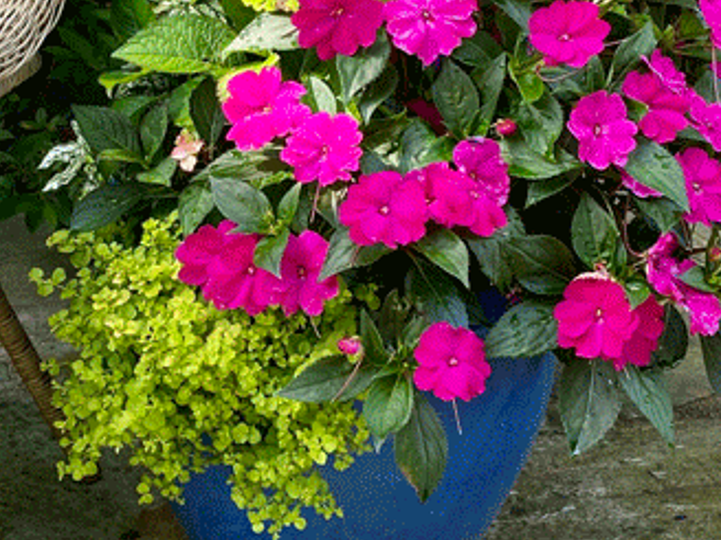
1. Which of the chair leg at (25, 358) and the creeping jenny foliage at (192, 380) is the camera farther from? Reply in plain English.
The chair leg is further.
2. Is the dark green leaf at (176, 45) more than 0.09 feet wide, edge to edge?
yes
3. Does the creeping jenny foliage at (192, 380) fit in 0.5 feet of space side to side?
no
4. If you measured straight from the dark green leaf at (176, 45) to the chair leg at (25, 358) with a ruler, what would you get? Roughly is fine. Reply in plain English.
Around 2 feet.
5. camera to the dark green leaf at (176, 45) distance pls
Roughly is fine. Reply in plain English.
I'd say 7 feet.
